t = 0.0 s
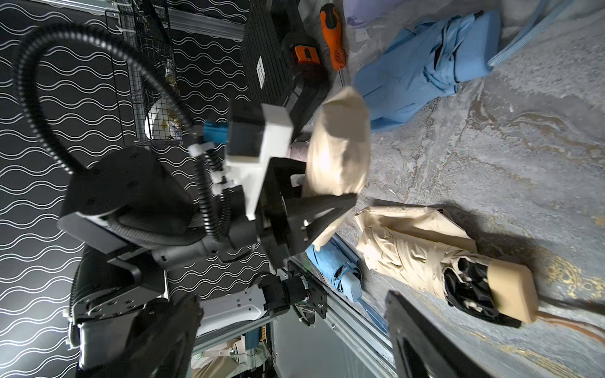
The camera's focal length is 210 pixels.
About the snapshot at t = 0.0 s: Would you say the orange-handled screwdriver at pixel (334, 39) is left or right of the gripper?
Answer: Right.
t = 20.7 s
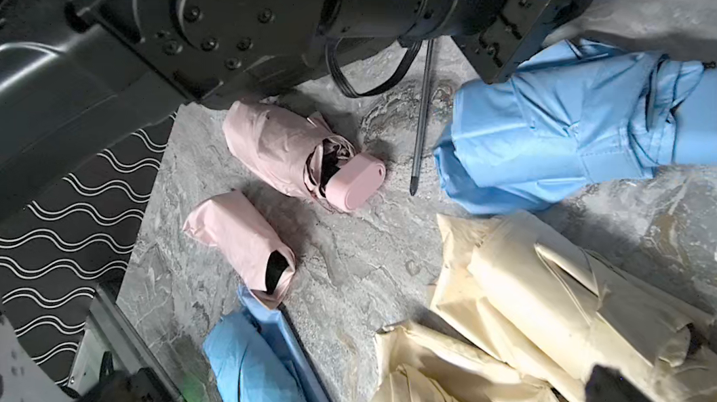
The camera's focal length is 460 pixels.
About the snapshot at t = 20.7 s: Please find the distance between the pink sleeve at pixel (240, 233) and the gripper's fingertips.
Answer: 37.1 cm.
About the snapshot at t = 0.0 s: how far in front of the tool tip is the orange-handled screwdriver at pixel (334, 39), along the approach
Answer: 38.7 cm.
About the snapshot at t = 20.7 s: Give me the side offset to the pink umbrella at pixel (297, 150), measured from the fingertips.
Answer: 6.4 cm to the left.
